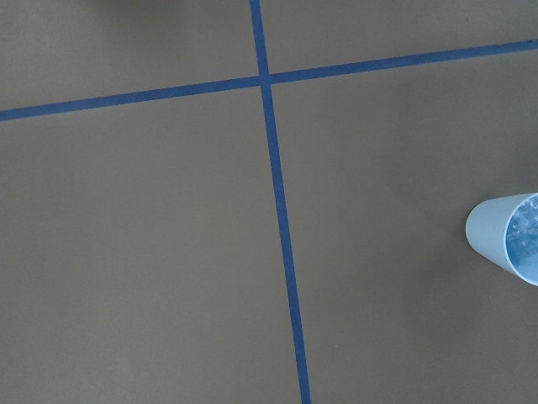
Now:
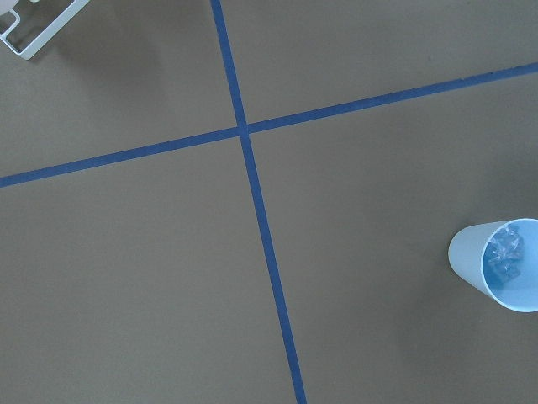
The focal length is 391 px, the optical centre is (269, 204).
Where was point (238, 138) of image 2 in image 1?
[259, 88]
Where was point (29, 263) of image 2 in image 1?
[32, 201]
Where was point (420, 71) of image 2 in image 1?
[456, 32]
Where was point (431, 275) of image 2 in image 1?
[446, 247]
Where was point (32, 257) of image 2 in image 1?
[36, 195]
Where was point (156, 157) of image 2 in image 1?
[171, 101]
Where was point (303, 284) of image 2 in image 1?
[313, 245]
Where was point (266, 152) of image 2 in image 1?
[286, 105]
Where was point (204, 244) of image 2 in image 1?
[215, 196]
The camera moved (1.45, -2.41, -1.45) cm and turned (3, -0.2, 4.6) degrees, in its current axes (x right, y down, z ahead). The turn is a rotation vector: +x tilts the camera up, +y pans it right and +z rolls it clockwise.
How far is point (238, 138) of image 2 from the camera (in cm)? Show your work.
Match in image 1: (259, 88)
Lens distortion: small
Corrected for the turn = (259, 88) rotated by (-3, 0.2, -4.6) degrees = (252, 111)
Parallax in y = 111 − 138 = -27 px
Pixels from centre = 111 − 204 = -93 px
Depth = (focal length × move down − pixels from centre × move ahead) ÷ parallax = (391 × (-2.41) − (-93) × (-1.45)) ÷ (-27) = (-942.31 − 134.85) ÷ (-27) = -1077.16 ÷ (-27) = 39.9 cm
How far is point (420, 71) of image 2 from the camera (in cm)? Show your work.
Match in image 1: (456, 32)
Lens distortion: small
Corrected for the turn = (456, 32) rotated by (-3, 0.2, -4.6) degrees = (440, 42)
Parallax in y = 42 − 71 = -29 px
Pixels from centre = 42 − 204 = -162 px
Depth = (focal length × move down − pixels from centre × move ahead) ÷ parallax = (391 × (-2.41) − (-162) × (-1.45)) ÷ (-29) = (-942.31 − 234.9) ÷ (-29) = -1177.21 ÷ (-29) = 40.6 cm
